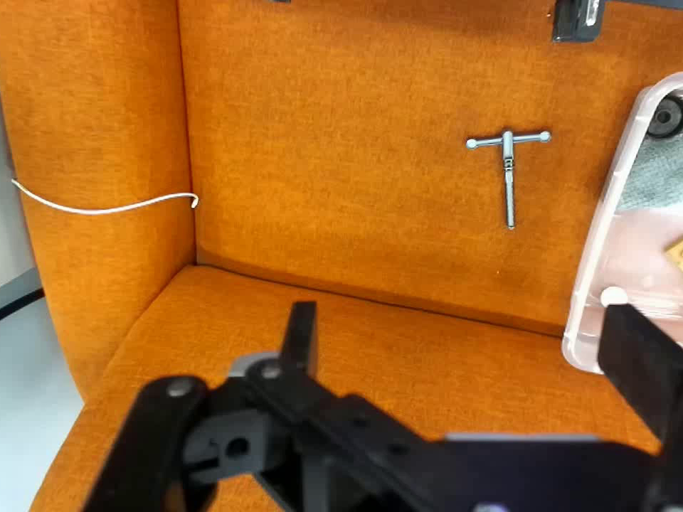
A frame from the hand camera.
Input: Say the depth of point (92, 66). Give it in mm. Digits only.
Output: 705
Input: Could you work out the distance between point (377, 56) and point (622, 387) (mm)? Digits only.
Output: 664
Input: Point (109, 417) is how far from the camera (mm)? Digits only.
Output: 761
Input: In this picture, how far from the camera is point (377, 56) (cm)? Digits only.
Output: 72.8
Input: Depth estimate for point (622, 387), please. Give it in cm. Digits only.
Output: 14.4
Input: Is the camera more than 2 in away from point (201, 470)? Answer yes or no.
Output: yes
